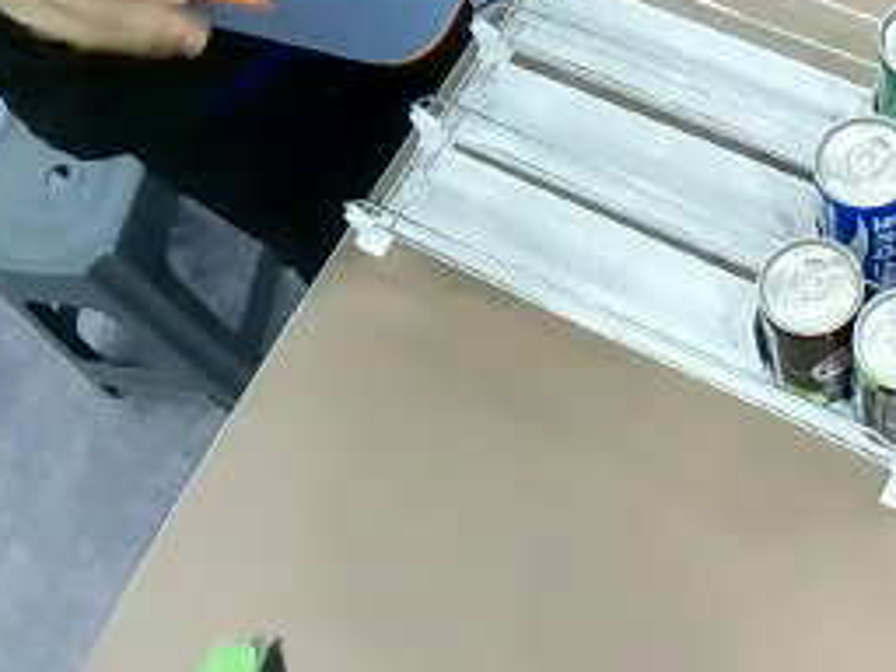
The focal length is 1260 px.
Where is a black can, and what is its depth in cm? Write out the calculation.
Pixel: (810, 281)
Edges: (761, 315), (852, 322)
Size in the image = sqrt((852 - 761)**2 + (322 - 315)**2) = 91 px
Real size ~ 4.4 cm
Depth = focal length * real size / size in the image = 1260 * 4.4 / 91 = 60.9 cm
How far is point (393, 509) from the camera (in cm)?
72.0
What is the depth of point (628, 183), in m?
0.77
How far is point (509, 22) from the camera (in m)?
0.83
